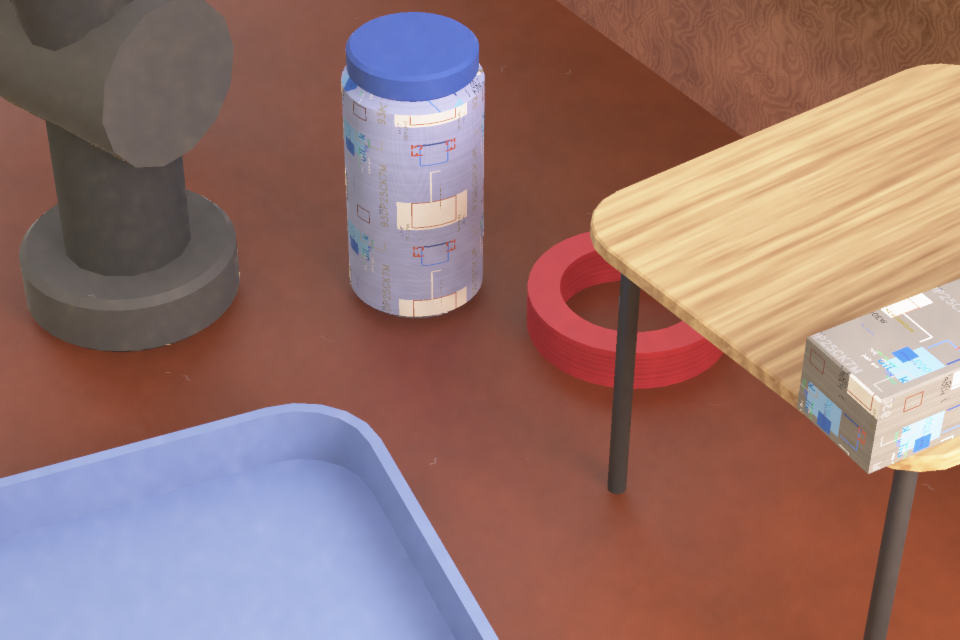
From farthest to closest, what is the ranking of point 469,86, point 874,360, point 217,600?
1. point 469,86
2. point 217,600
3. point 874,360

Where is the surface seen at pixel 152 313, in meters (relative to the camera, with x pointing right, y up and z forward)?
(-0.171, 0.003, 1.030)

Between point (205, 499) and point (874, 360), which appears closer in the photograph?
point (874, 360)

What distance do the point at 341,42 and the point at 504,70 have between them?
0.113 meters

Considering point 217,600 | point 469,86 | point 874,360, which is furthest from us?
point 469,86

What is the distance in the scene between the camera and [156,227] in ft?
3.382

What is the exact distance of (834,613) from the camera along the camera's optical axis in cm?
90.2

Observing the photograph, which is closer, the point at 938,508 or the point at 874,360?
the point at 874,360

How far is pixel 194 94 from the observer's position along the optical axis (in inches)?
38.98

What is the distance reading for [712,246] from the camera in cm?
85.0

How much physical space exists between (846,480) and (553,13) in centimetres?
48.0

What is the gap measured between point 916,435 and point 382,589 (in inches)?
11.04

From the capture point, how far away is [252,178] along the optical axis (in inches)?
46.32

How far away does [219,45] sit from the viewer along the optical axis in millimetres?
990

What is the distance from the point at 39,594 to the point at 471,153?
31.1 centimetres

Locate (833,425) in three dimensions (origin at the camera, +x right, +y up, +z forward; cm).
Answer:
(13.4, -4.0, 74.6)

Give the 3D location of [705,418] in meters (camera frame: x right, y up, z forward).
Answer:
(0.115, -0.050, 1.008)

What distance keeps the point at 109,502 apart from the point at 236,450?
65mm

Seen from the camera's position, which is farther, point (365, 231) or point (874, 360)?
point (365, 231)

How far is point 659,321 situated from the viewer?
1.071 meters

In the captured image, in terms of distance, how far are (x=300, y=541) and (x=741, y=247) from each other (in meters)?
0.253

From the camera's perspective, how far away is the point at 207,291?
1.046 meters

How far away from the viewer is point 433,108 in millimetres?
986
